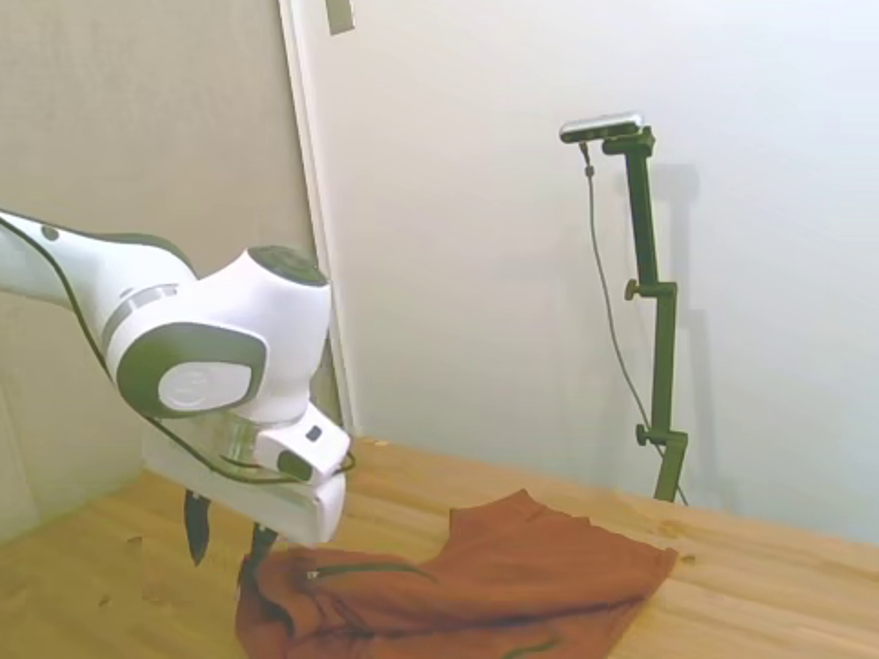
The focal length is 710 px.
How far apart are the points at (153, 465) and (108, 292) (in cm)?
20.2
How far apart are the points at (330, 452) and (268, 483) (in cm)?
7.1
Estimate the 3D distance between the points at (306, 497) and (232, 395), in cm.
14.4
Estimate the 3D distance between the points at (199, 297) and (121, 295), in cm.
6.4
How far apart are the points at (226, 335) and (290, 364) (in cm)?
6.7
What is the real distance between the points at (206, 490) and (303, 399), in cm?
14.5
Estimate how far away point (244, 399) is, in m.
0.545
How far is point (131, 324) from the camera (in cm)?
50.5
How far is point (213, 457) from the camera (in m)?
0.650
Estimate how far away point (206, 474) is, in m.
0.657
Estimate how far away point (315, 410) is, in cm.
64.4
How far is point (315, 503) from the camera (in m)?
0.623
